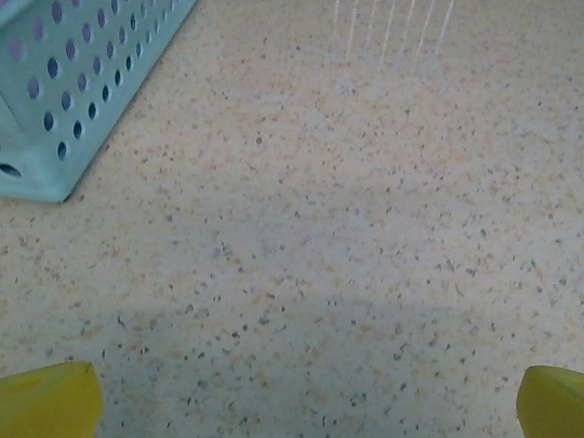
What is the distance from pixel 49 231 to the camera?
0.622 feet

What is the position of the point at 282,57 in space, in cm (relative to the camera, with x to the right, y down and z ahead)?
(-0.6, -11.1, 29.4)

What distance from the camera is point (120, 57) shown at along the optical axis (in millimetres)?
224

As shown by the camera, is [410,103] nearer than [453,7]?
Yes

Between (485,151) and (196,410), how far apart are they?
0.659 feet

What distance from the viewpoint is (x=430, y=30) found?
331 millimetres

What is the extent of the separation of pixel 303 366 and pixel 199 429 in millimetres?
42

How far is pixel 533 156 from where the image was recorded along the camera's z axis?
23.7 cm

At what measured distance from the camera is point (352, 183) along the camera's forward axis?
0.22 m

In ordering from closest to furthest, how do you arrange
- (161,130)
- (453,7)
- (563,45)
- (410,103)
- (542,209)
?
(542,209) < (161,130) < (410,103) < (563,45) < (453,7)

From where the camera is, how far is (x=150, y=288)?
17.3 centimetres

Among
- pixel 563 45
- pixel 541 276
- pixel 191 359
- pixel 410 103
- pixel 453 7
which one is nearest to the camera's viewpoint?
pixel 191 359

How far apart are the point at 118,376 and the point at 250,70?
0.21 metres

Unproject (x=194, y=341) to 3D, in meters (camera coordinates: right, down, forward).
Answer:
(-0.037, 0.046, 0.159)

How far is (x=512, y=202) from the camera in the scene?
8.37 inches

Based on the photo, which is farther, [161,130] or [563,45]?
[563,45]

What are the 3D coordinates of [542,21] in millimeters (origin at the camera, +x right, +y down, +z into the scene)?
(210, -166, 351)

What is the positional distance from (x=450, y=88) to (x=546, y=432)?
9.53 inches

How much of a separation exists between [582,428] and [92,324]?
0.515ft

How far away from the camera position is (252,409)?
0.14 m

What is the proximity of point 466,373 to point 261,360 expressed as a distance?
7.7 centimetres

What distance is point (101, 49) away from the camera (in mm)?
205

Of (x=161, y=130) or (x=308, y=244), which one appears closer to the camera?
(x=308, y=244)
